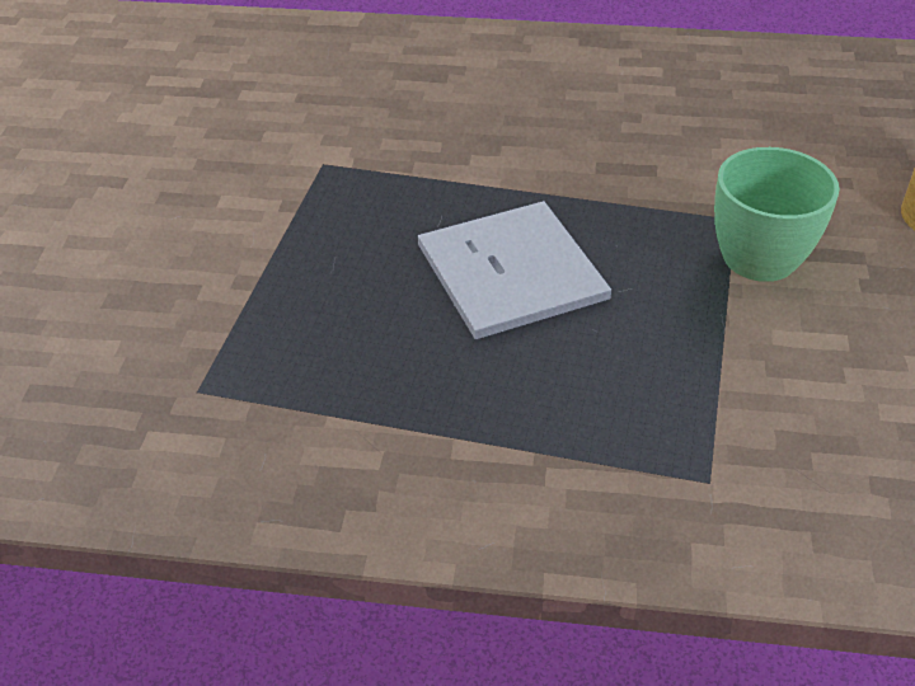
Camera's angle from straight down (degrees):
45°
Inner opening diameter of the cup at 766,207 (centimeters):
9 cm
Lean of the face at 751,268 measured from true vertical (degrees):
20°
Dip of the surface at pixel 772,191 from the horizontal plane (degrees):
79°
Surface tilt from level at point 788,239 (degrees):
85°
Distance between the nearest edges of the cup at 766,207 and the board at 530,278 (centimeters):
10 cm
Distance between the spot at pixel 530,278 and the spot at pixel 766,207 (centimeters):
21 cm
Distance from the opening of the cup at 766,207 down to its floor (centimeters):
7 cm
